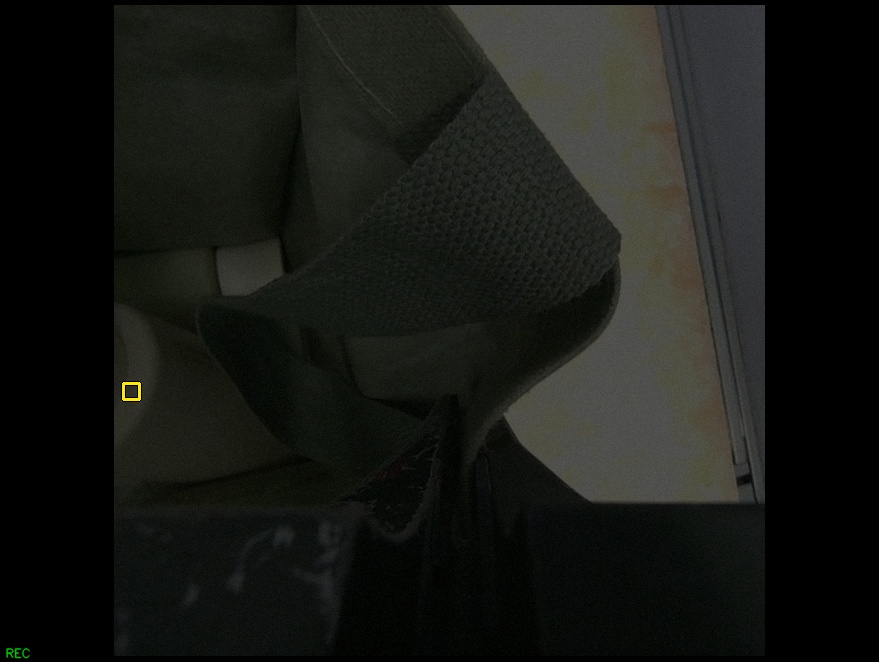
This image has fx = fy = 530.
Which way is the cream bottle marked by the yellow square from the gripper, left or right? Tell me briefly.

Left, I think.

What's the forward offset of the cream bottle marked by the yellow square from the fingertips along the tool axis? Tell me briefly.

The cream bottle marked by the yellow square: 3.1 cm.

